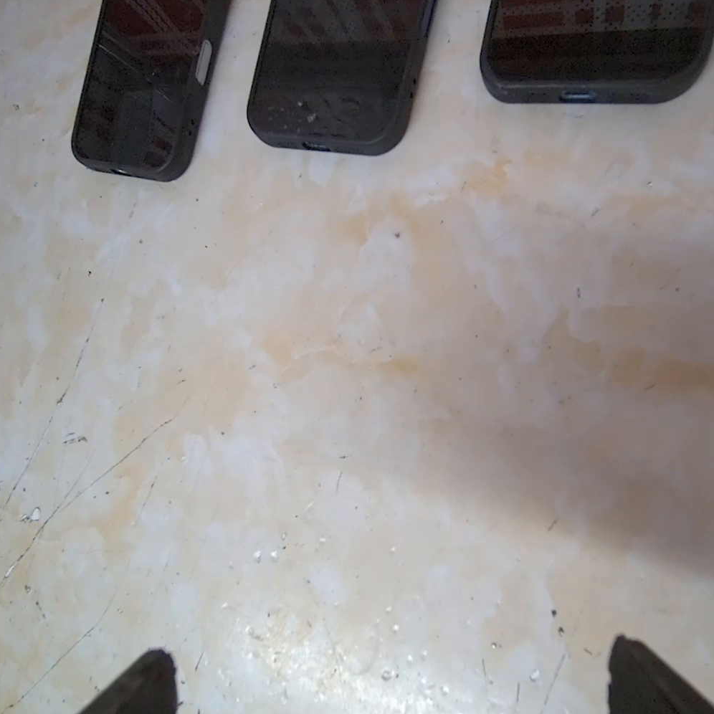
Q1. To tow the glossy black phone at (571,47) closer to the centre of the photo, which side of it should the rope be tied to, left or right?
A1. Left.

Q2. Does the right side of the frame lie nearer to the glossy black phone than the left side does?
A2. Yes.

